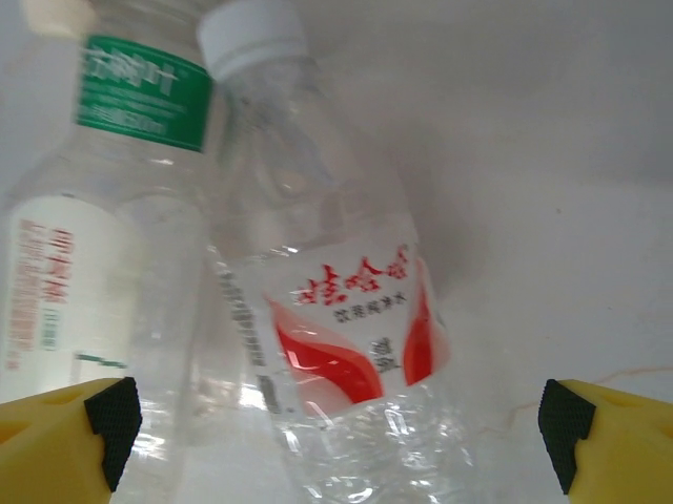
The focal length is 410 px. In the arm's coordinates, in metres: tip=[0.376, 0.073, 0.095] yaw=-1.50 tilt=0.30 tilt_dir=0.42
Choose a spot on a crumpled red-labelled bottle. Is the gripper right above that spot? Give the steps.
Crumpled red-labelled bottle: at (348, 315)
Going straight down, the gripper lands at: (346, 365)
Gap right in the image ≈ 0.001 m
Gap up in the image ≈ 0.014 m
Image right, in the arm's axes = (cos(yaw), sin(yaw)) = (cos(-1.50), sin(-1.50)) = (0.071, -0.997)
Image up, in the arm's axes = (-sin(yaw), cos(yaw)) = (0.997, 0.071)
Move = gap right · image right + gap up · image up = 0.001 · (0.071, -0.997) + 0.014 · (0.997, 0.071) = (0.014, 0.000) m
Goal = tip + move = (0.376, 0.073) + (0.014, 0.000) = (0.390, 0.073) m
Distance to move = √(0.014² + 0.000²) = 0.014 m
Lined up (within 0.02 m)? 0.014 < 0.02, so yes
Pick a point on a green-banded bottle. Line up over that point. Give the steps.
Green-banded bottle: at (74, 285)
Going straight down, the gripper lands at: (346, 365)
Gap right in the image ≈ -0.078 m
Gap up in the image ≈ 0.019 m
Image right, in the arm's axes = (cos(yaw), sin(yaw)) = (cos(-1.50), sin(-1.50)) = (0.071, -0.997)
Image up, in the arm's axes = (-sin(yaw), cos(yaw)) = (0.997, 0.071)
Move = gap right · image right + gap up · image up = -0.078 · (0.071, -0.997) + 0.019 · (0.997, 0.071) = (0.013, 0.079) m
Goal = tip + move = (0.376, 0.073) + (0.013, 0.079) = (0.389, 0.152) m
Distance to move = √(0.013² + 0.079²) = 0.080 m
Already lined up (within 0.02 m)? 0.080 ≥ 0.02, so no
